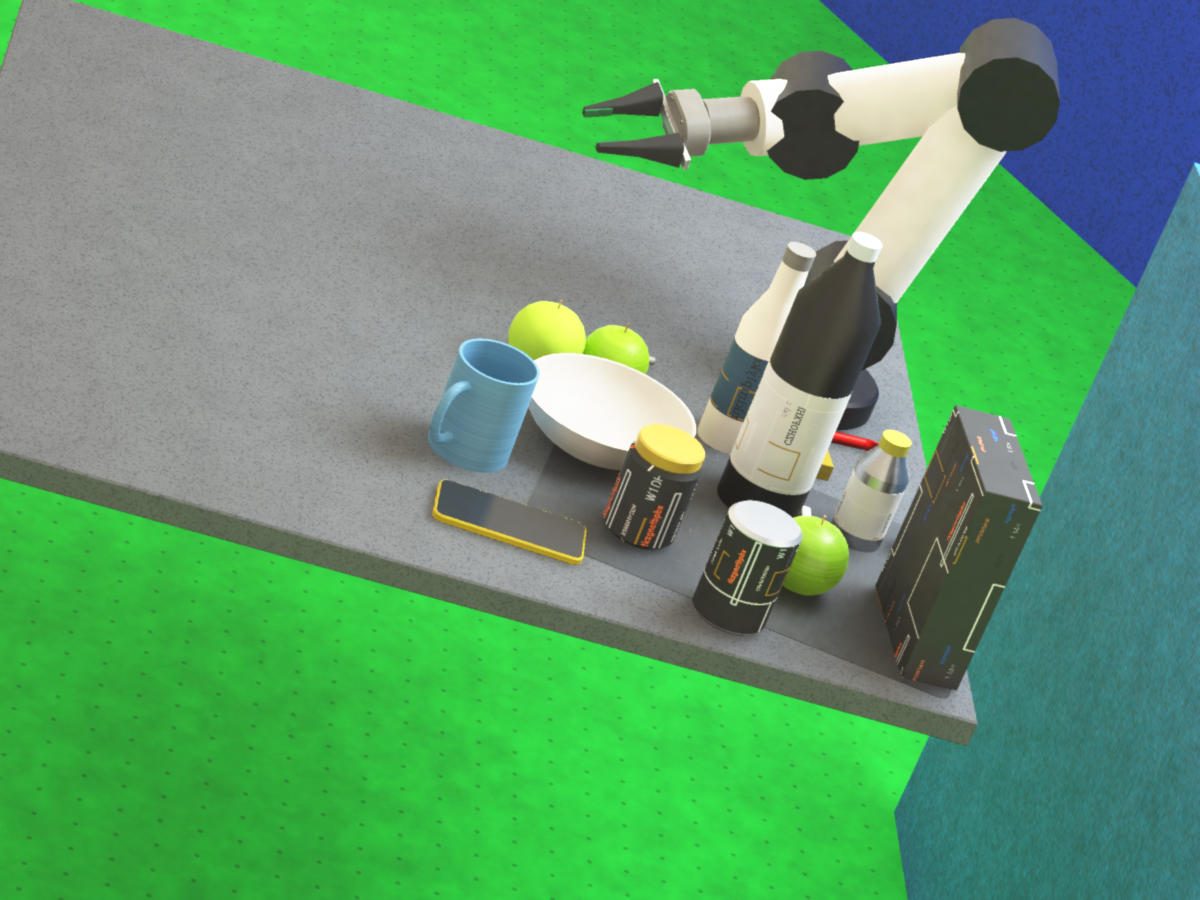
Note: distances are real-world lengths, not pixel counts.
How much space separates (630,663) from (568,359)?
1.218 meters

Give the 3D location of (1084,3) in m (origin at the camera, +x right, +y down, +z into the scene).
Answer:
(0.894, -0.824, 6.604)

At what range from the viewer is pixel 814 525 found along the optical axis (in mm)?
3466

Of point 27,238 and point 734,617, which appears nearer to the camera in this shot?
point 734,617

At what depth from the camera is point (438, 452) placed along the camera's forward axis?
3.490 m

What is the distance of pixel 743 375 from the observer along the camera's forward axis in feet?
11.989

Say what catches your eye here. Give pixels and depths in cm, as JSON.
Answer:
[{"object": "box", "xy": [957, 547], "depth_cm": 335.6}, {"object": "mug", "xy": [483, 405], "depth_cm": 345.1}]

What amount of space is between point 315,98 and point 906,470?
0.922 metres

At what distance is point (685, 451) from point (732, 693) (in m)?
1.432

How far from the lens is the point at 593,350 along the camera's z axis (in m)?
3.691

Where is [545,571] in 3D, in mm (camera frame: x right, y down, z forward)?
(-51, 114, 3370)

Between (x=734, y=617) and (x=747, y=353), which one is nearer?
(x=734, y=617)

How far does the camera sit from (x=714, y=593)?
3369 mm

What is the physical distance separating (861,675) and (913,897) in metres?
1.183

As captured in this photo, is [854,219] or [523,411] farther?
[854,219]

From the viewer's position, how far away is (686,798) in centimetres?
457.1

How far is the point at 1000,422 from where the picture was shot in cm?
345.6

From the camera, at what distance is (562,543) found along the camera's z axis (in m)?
3.407
